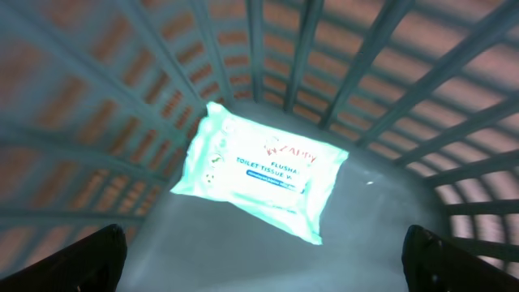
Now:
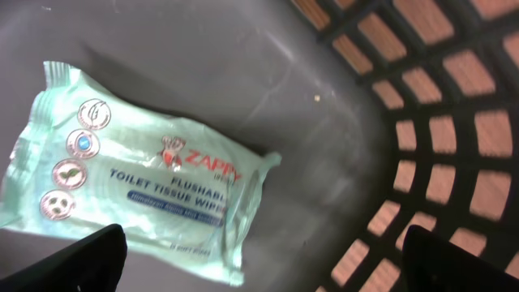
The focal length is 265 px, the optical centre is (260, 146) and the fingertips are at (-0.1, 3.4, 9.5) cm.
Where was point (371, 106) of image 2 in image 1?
[413, 177]
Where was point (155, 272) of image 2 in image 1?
out of view
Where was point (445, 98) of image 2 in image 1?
[459, 166]
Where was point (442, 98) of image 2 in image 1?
[457, 166]
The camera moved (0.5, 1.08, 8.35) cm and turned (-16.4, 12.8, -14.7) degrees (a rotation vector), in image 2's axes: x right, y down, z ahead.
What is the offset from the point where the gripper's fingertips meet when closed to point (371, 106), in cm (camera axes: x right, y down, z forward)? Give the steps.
Match in image 1: (413, 177)
Lens distortion: small
Corrected for the turn = (413, 177) rotated by (16.4, -12.8, 14.7) degrees = (339, 129)
Shift in x = 339 - 371 = -32 px
Pixels from centre = 339 - 260 = 79 px
Depth = (focal length * move right - pixels from centre * move ahead) / shift = (265 * 0.5 - 79 * 8.35) / (-32) = (132.5 - 659.65) / (-32) = -527.15 / (-32) = 16.5 cm
Right of the camera = (x - centre x) * depth / focal length = (371 - 260) * 16.5 / 265 = 6.9 cm
Down from the camera = (y - centre y) * depth / focal length = (106 - 146) * 16.5 / 265 = -2.5 cm
Offset = (right, down, depth) - fingertips = (6.9, -2.5, 16.5) - (-0.1, 3.4, 9.5) = (7.0, -5.9, 7.0) cm
Is that point where the fingertips would close? no
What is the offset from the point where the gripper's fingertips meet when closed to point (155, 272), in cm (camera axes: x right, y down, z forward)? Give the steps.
Match in image 1: out of view, so can't triangulate
Depth ~ 16.0 cm
Right of the camera = (x - centre x) * depth / focal length = (155 - 260) * 16.0 / 265 = -6.3 cm
Down from the camera = (y - centre y) * depth / focal length = (272 - 146) * 16.0 / 265 = 7.6 cm
Offset = (right, down, depth) - fingertips = (-6.3, 7.6, 16.0) - (-0.1, 3.4, 9.5) = (-6.2, 4.2, 6.5) cm
Is that point where the fingertips would close? no
